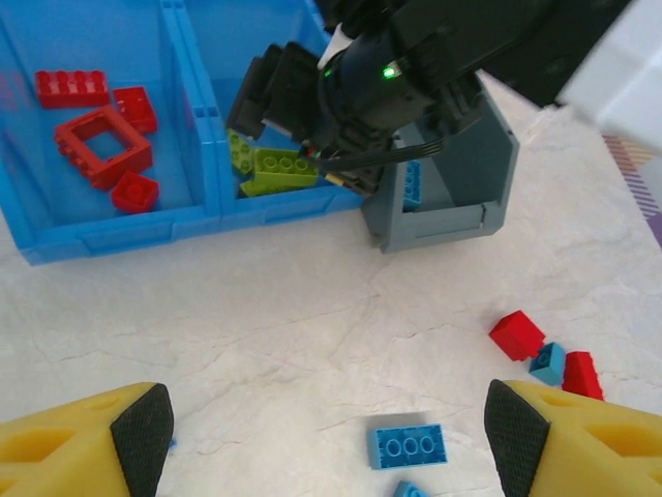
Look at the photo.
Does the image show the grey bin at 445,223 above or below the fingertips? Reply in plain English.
The grey bin at 445,223 appears above the fingertips in the image.
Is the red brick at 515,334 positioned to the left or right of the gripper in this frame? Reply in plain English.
To center on the red brick at 515,334, the arm must translate right.
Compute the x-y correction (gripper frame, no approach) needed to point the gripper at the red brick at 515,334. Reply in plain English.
To center the red brick at 515,334 on the tool axis, the gripper moves 20 cm to the right and 19 cm down.
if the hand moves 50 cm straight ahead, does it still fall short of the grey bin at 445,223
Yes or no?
no
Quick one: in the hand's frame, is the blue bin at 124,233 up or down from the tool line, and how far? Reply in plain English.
The up/down move of the end effector in its own frame that lines it up with the blue bin at 124,233 is 6 cm down.
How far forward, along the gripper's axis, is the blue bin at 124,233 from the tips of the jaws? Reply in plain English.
Only counting the approach direction, the blue bin at 124,233 is forward of the fingertip plane by 23 cm.
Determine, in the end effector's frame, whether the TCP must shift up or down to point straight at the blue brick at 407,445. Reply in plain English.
In the end effector's frame, pointing straight at the blue brick at 407,445 requires the gripper to move down.
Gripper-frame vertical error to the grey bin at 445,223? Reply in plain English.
The up/down offset of the grey bin at 445,223 from the tool axis, in the gripper frame, is 9 cm down.
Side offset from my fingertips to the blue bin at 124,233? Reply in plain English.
Laterally, the blue bin at 124,233 lies away from the gripper tips by 16 cm to the left.
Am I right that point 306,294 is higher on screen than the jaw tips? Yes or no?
Yes.
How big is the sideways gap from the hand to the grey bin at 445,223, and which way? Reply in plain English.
The left/right displacement of the grey bin at 445,223 relative to the tool tip is 13 cm to the right.
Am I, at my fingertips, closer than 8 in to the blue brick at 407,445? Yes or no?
no
